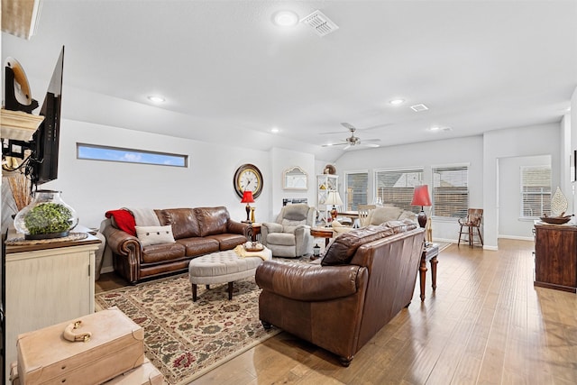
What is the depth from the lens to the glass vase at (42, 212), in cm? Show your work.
Edges: (13, 219), (78, 219)
True size across the line of sight: about 38.6 cm
Size in the image = 78 - 13 = 65 px
Focal length: about 280 px
Distance from the camera = focal length * true size / size in the image = 280 * 38.6 / 65 = 166.3 cm
